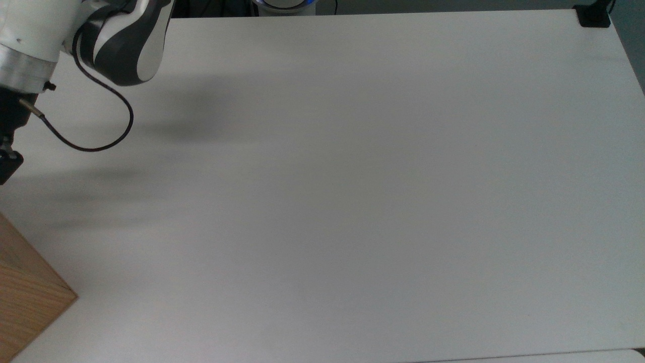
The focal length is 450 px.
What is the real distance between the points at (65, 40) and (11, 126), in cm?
13.9
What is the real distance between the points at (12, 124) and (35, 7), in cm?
15.6
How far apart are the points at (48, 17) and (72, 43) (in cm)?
7.5
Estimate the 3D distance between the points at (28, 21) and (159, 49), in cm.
16.3
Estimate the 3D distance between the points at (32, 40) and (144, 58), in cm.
13.3
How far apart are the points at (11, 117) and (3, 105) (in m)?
0.019
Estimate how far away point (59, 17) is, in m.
0.559
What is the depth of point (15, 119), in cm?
58.7
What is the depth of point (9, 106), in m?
0.572
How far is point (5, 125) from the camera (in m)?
0.580
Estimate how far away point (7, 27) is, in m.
0.539
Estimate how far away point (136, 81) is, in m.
0.657
